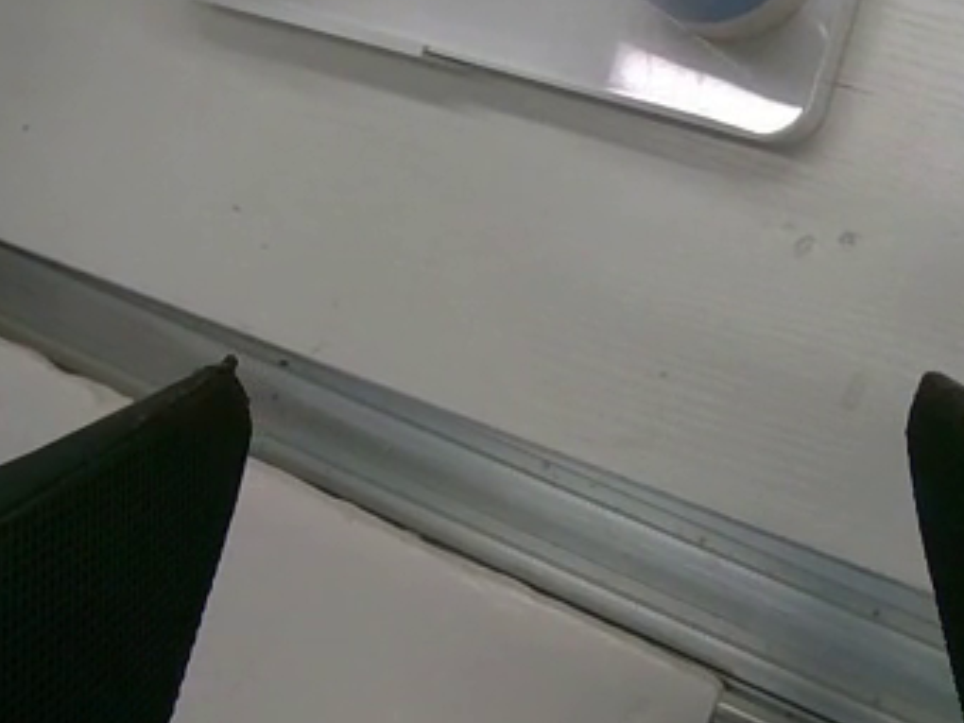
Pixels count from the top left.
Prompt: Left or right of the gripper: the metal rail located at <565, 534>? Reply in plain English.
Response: The answer is left.

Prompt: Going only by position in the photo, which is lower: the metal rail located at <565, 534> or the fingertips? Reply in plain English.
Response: The metal rail located at <565, 534> is lower in the photo.

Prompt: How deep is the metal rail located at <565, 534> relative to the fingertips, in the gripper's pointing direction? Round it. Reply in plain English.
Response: 10 cm or so.

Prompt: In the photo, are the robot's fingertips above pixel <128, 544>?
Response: Yes.

